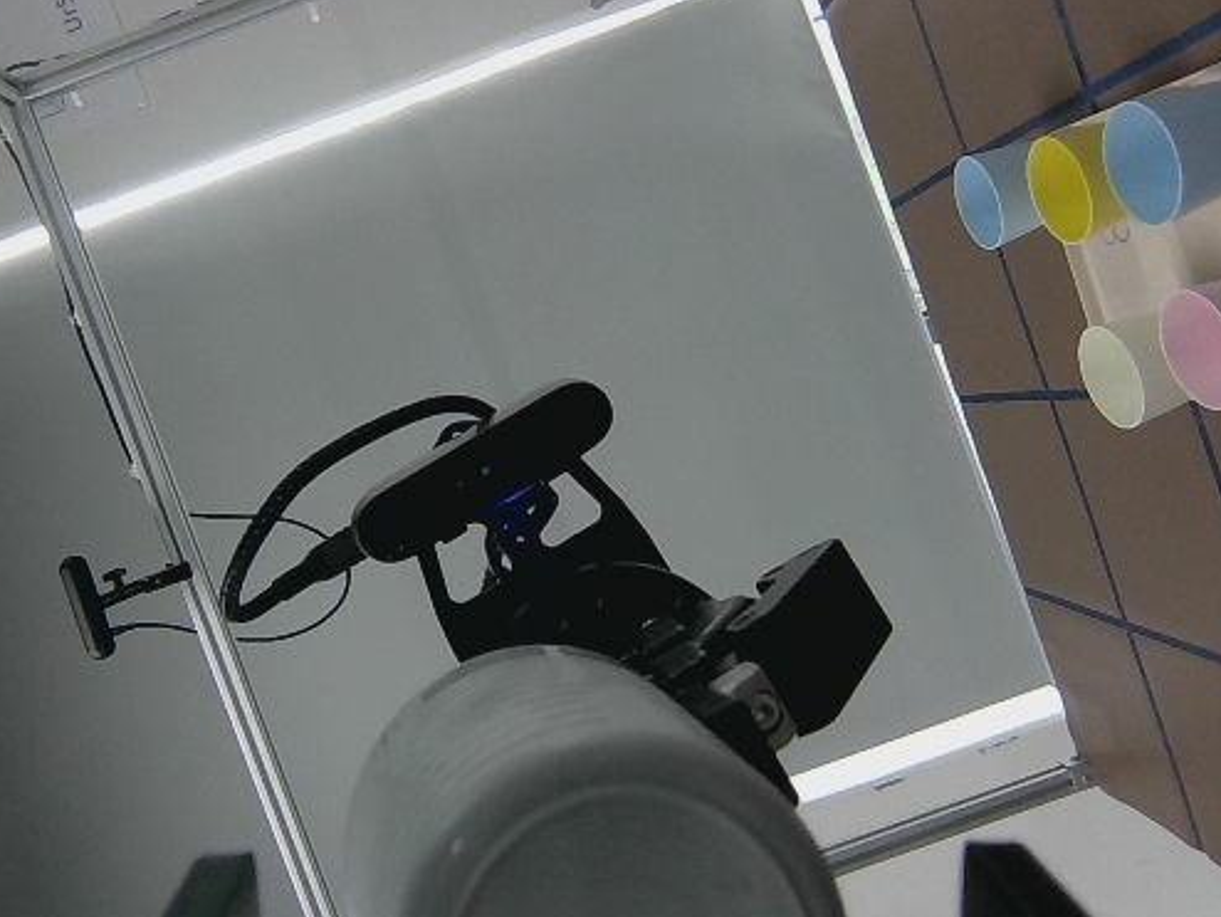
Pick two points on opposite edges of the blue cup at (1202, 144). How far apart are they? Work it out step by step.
Real size ≈ 6.6 cm
Edges: (1184, 88), (1220, 196)
Apparent size = √((1220 − 1184)² + (196 − 88)²) = 114 px
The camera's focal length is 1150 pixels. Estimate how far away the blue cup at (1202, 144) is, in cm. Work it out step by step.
Depth = focal length × real size / apparent size = 1150 × 6.6 / 114 = 66.6 cm
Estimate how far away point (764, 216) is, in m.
2.08
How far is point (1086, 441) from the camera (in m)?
1.07
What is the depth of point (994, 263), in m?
1.12
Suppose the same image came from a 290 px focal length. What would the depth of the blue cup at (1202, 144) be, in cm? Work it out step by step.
Depth = focal length × real size / apparent size = 290 × 6.6 / 114 = 16.8 cm
